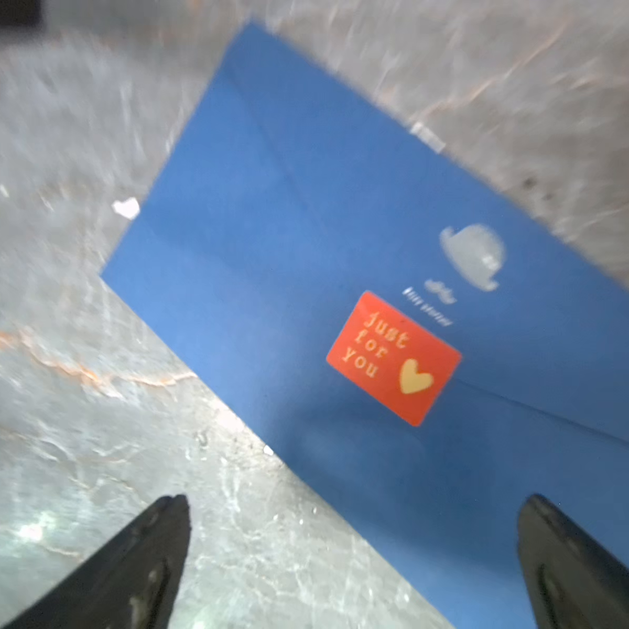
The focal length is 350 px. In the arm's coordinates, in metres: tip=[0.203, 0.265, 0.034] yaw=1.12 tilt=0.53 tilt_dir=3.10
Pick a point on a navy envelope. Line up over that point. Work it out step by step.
Navy envelope: pixel (321, 228)
Spot straight below the gripper: (371, 472)
Error right in the image ≈ -0.018 m
Error up in the image ≈ 0.079 m
Image right, in the arm's axes = (cos(yaw), sin(yaw)) = (cos(1.12), sin(1.12)) = (0.436, 0.900)
Image up, in the arm's axes = (-sin(yaw), cos(yaw)) = (-0.900, 0.436)
Move = error right × image right + error up × image up = -0.018 × (0.436, 0.900) + 0.079 × (-0.900, 0.436) = (-0.079, 0.018) m
Target = tip + move = (0.203, 0.265) + (-0.079, 0.018) = (0.124, 0.283) m
Distance to move = √((-0.079)² + 0.018²) = 0.081 m
Lined up already (within 0.02 m)? 0.081 ≥ 0.02, so no
